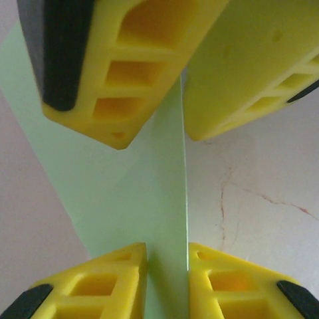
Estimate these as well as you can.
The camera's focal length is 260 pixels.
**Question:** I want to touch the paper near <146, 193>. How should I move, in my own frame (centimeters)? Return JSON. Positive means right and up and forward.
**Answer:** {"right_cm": -0.8, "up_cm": 0.6, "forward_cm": 3.2}

